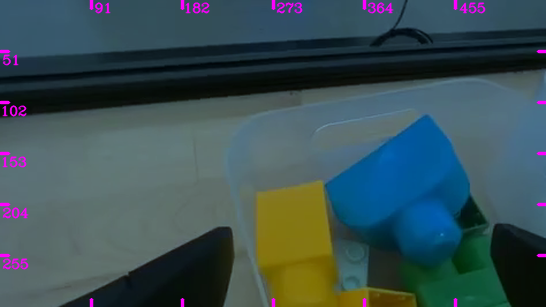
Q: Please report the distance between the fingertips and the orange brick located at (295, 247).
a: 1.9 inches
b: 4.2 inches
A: a
